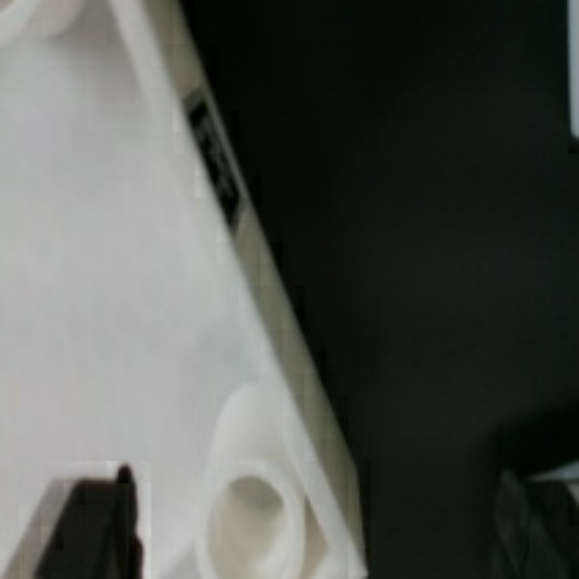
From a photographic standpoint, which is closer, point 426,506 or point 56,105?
point 56,105

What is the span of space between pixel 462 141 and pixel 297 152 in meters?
0.051

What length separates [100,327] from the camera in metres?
0.143

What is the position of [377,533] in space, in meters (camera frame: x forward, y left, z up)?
(0.162, -0.033, -0.051)

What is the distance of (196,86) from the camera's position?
11.7 cm

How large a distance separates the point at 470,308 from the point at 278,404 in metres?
0.070

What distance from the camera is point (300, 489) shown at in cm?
13.0

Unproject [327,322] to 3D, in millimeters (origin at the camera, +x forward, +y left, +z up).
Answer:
(145, -13, -6)

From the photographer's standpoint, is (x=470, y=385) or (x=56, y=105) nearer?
(x=56, y=105)

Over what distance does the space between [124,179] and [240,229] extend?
0.042 m

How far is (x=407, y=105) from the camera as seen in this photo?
0.131 meters

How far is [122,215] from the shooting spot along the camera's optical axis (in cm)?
13.6

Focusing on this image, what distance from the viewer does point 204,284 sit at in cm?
14.0

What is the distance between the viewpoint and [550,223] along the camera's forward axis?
0.139m

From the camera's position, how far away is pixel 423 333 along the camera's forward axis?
14.6cm

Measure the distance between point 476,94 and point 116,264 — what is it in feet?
0.379

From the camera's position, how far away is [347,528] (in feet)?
0.417

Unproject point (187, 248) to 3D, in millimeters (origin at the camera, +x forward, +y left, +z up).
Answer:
(138, 32, 7)

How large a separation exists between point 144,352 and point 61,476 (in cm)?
4.2

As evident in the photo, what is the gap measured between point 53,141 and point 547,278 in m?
0.158
